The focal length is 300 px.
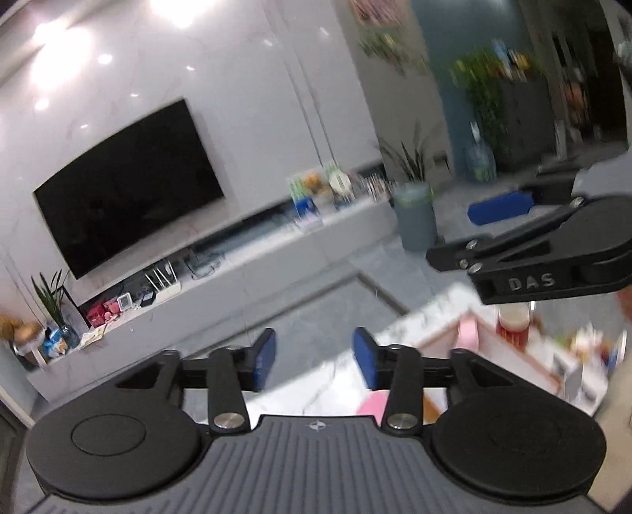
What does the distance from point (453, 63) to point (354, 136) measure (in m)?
1.285

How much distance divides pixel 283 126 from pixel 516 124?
220.8 centimetres

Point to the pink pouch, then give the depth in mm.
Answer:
(468, 331), 533 mm

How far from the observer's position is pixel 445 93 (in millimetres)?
2071

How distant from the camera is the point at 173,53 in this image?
4.303ft

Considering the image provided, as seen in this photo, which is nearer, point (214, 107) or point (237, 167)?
point (214, 107)

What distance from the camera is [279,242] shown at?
1845mm

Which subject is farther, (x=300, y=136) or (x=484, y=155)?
(x=484, y=155)

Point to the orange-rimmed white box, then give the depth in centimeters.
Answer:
(510, 352), 49.5 centimeters

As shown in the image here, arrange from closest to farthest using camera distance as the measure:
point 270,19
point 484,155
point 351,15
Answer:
1. point 270,19
2. point 351,15
3. point 484,155

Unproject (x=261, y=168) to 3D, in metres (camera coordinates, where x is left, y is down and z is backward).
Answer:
(0.362, -0.633, -1.840)

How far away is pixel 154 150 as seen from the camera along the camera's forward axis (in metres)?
1.451

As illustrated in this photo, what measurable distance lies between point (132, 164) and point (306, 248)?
48.22 inches

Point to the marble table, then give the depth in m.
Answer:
(415,316), 0.797 m

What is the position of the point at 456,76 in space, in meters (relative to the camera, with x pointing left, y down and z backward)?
(-1.212, -1.630, -1.950)

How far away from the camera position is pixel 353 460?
4.8cm

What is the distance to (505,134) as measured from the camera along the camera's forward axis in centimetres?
212.6

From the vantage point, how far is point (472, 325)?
54.3 cm

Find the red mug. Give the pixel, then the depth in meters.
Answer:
(514,322), 0.568 meters

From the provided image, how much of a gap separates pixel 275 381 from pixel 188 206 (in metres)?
1.146

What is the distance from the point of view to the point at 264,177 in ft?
6.139
